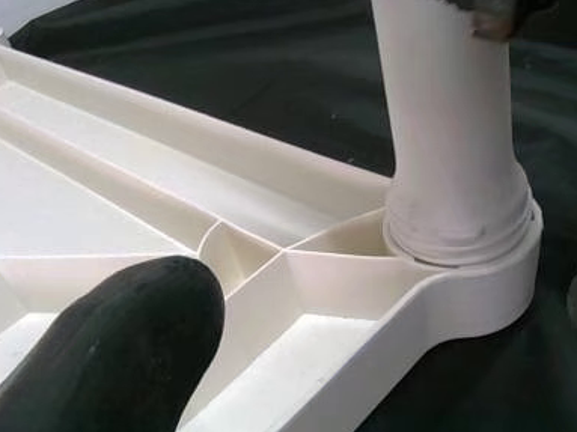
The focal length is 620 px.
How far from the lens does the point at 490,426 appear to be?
0.197 m

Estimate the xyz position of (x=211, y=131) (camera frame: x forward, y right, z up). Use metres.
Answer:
(0.334, -0.040, 0.044)

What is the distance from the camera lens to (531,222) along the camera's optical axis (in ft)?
0.673

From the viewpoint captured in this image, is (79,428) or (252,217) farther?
(252,217)

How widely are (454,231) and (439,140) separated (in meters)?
0.033

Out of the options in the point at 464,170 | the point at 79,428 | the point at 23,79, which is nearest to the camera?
the point at 79,428

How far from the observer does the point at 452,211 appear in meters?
0.191

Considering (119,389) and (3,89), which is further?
(3,89)

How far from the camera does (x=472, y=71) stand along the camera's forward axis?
0.166m

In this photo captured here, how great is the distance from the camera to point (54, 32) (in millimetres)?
545

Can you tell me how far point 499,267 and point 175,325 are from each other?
5.59 inches

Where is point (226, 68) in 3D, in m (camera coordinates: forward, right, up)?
(0.489, -0.047, 0.114)

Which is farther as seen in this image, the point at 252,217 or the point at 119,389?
the point at 252,217

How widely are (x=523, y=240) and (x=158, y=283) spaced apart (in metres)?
0.150

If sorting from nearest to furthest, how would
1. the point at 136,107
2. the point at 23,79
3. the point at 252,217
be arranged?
the point at 252,217, the point at 136,107, the point at 23,79

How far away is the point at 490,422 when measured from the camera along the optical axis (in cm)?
19.8

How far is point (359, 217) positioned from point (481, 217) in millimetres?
63

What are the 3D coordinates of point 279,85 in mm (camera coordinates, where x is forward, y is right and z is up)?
(447, -6, 93)

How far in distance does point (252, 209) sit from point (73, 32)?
1.077 ft

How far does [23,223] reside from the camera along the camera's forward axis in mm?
351

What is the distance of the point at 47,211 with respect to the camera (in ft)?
1.166

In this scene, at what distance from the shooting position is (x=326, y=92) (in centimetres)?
41.6
